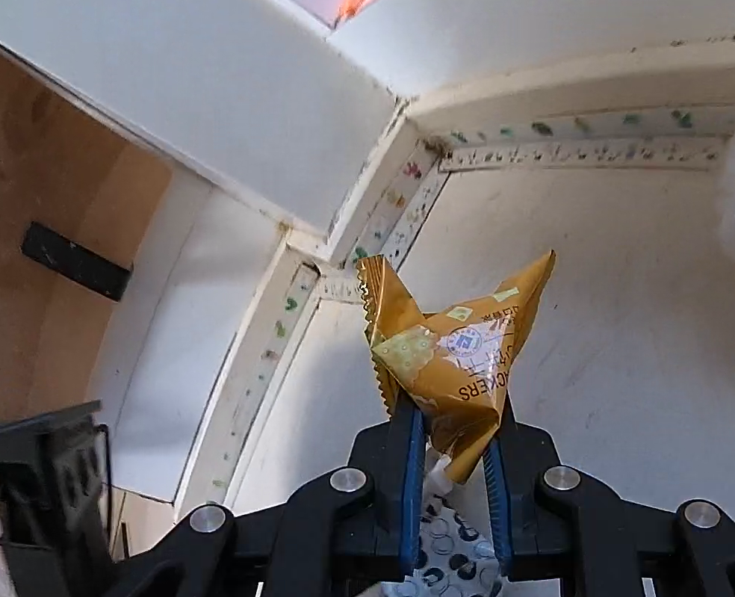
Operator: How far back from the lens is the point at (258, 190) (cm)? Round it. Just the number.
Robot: 28
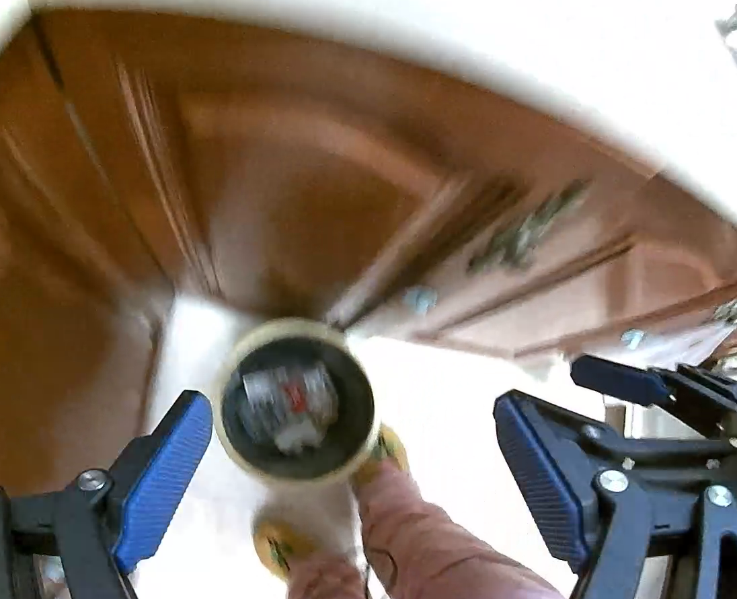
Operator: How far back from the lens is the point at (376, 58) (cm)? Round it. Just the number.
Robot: 14
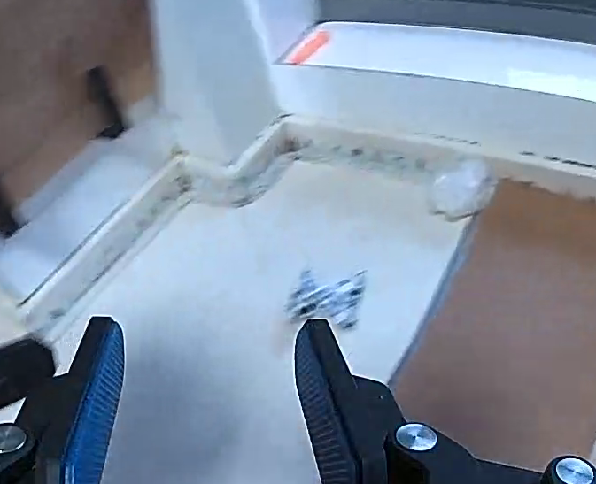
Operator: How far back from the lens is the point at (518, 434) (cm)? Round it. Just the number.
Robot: 38
